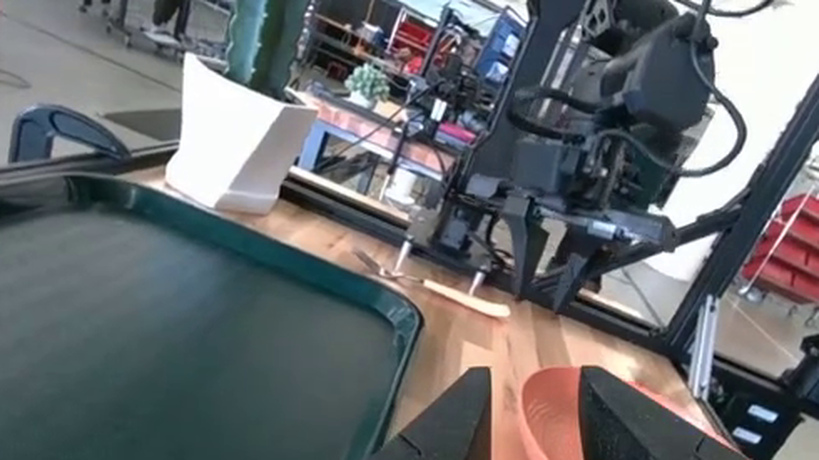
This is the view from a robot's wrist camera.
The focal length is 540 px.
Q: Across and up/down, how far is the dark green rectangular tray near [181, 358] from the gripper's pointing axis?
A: left: 22.1 centimetres / down: 10.7 centimetres
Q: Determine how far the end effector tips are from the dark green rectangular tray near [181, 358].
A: 33.7 centimetres
